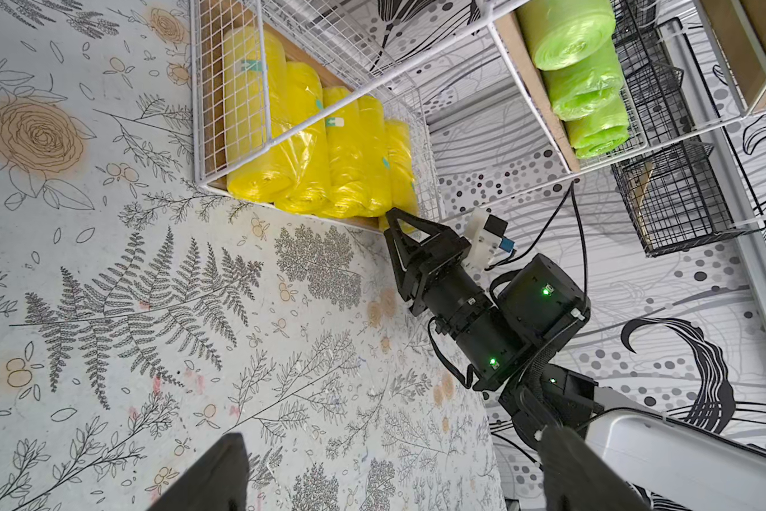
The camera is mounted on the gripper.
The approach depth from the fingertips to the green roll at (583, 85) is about 0.209 m.
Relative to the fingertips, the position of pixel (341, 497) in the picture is lower.
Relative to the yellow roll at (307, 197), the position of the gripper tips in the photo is lower.
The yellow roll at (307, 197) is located 0.269 m from the end effector's fingertips.
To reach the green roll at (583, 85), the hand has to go right.
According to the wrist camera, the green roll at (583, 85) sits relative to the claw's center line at 0.055 m up.
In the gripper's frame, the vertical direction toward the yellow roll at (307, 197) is down.
